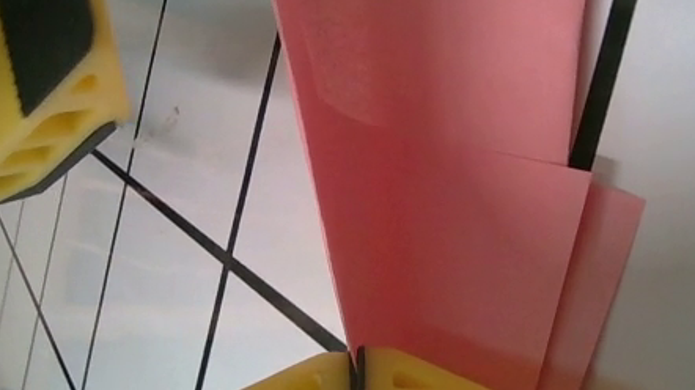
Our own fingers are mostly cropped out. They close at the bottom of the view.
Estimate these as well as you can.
To aim at the thin salmon-pink paper sheet at column 441, row 10, where should the TCP go, across and up or down in centimeters? Answer: Go 1.5 cm to the right and 4.5 cm up.
From the fingertips, how far forward (along the gripper axis) is the thin salmon-pink paper sheet at column 441, row 10 in centimeters? Answer: Close to 4.7 cm.
